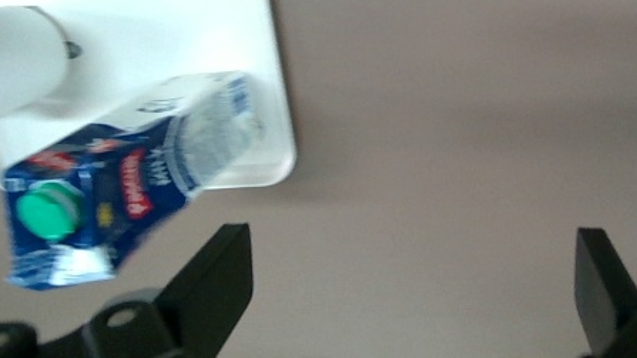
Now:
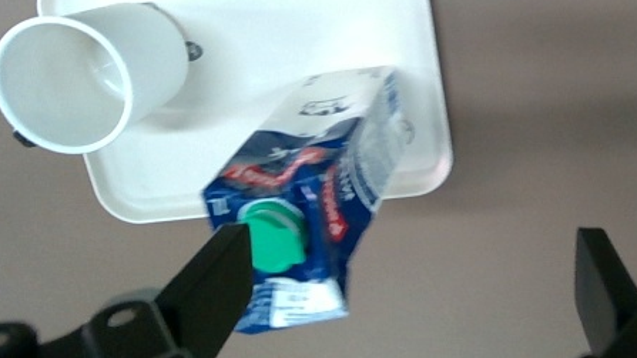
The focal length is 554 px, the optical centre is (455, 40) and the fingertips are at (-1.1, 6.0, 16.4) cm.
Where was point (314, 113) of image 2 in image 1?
[150, 110]
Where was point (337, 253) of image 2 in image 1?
[127, 227]
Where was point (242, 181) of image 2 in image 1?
[44, 165]
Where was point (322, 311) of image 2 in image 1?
[89, 273]
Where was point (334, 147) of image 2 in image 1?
[130, 140]
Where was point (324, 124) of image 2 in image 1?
[145, 120]
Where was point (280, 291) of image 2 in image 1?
[63, 256]
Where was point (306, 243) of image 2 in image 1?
[79, 217]
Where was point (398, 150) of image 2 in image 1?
[242, 145]
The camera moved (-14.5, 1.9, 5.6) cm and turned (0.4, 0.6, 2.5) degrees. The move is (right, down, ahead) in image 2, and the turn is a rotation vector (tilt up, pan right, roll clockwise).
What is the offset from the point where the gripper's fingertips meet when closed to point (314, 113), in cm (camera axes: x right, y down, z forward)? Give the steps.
Match in image 1: (150, 110)
Lens distortion: small
Corrected for the turn = (150, 110) rotated by (-0.4, -0.6, -2.5) degrees = (146, 128)
Disparity in x = 146 - 314 = -168 px
Pixels from centre = 146 - 455 = -309 px
Depth = (focal length × move right - pixels from centre × move ahead) / disparity = (554 × (-14.5) - (-309) × 5.6) / (-168) = (-8033 - (-1730.4)) / (-168) = -6302.6 / (-168) = 37.5 cm
Right of the camera = (x - centre x) × depth / focal length = (314 - 455) × 37.5 / 554 = -9.5 cm
Down from the camera = (y - centre y) × depth / focal length = (113 - 40) × 37.5 / 554 = 4.9 cm
From the fingertips = (right, down, depth) - fingertips = (-9.5, 4.9, 37.5) - (-1.1, 6.0, 16.4) = (-8.4, -1.1, 21.1) cm
Would the fingertips close on that exact spot? no
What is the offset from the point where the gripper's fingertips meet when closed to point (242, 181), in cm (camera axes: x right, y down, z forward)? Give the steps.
Match in image 1: (44, 165)
Lens distortion: small
Corrected for the turn = (44, 165) rotated by (-0.4, -0.6, -2.5) degrees = (40, 188)
Disparity in x = 40 - 242 = -202 px
Pixels from centre = 40 - 455 = -415 px
Depth = (focal length × move right - pixels from centre × move ahead) / disparity = (554 × (-14.5) - (-415) × 5.6) / (-202) = (-8033 - (-2324)) / (-202) = -5709 / (-202) = 28.3 cm
Right of the camera = (x - centre x) × depth / focal length = (242 - 455) × 28.3 / 554 = -10.9 cm
Down from the camera = (y - centre y) × depth / focal length = (181 - 40) × 28.3 / 554 = 7.2 cm
From the fingertips = (right, down, depth) - fingertips = (-10.9, 7.2, 28.3) - (-1.1, 6.0, 16.4) = (-9.8, 1.2, 11.9) cm
Would the fingertips close on that exact spot? no
